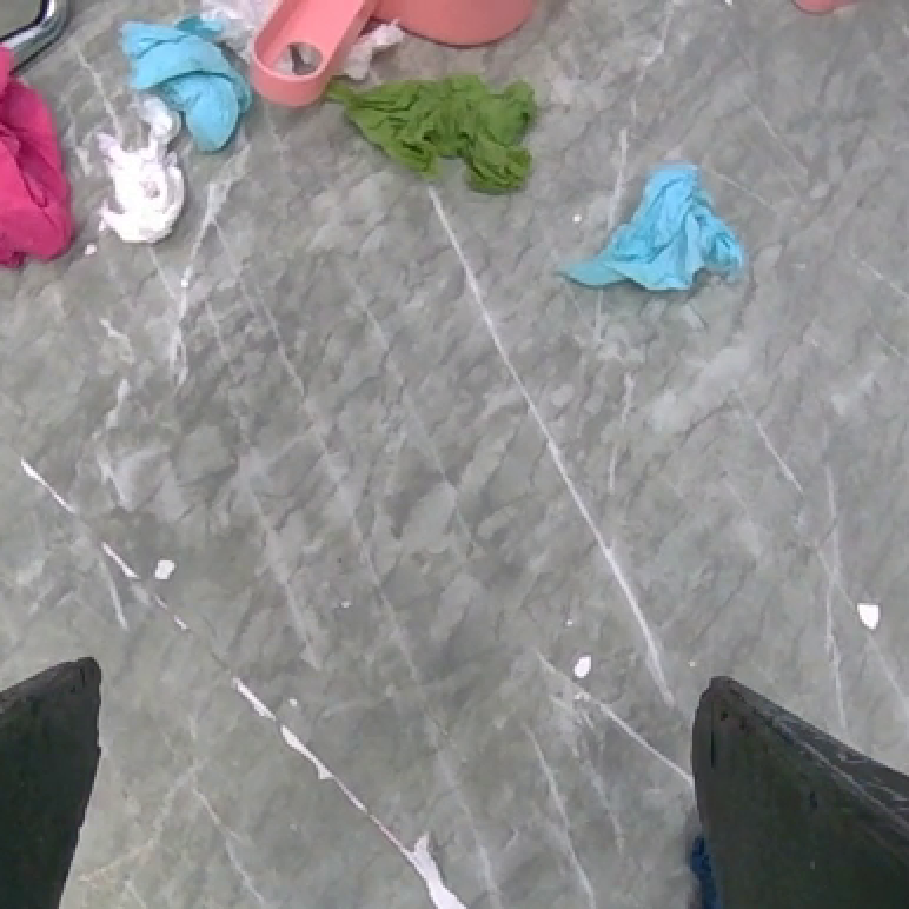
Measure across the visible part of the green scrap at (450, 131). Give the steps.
Real size ~ 6.2 cm
Endpoints: (353, 123), (520, 137)
Size in pixels = sqrt((520 - 353)**2 + (137 - 123)**2) = 168 px
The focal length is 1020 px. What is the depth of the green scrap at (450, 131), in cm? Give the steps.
Depth = focal length * real size / size in pixels = 1020 * 6.2 / 168 = 37.6 cm
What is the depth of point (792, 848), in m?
0.105
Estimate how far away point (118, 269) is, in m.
0.361
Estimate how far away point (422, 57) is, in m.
0.398
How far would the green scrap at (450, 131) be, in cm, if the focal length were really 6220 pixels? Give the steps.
Depth = focal length * real size / size in pixels = 6220 * 6.2 / 168 = 229.5 cm
